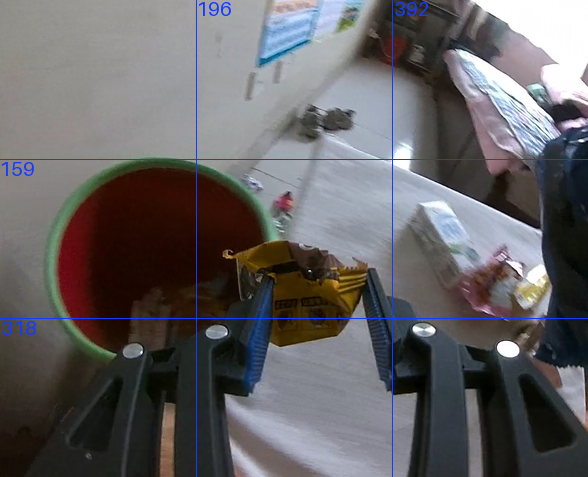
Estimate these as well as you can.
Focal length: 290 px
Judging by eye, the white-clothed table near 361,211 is 36.6 cm from the camera.
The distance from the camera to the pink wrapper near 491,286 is 28.9 cm.
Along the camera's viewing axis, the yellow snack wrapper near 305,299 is 11.8 cm out.
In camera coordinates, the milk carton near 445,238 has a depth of 31.5 cm.
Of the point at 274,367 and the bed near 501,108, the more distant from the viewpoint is the bed near 501,108.
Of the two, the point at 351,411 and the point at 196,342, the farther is the point at 351,411.
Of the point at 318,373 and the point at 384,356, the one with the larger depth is the point at 318,373.
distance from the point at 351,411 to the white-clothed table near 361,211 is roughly 24.4 cm
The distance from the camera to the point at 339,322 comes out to 11.7 cm.
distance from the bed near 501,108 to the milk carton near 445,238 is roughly 86.7 cm
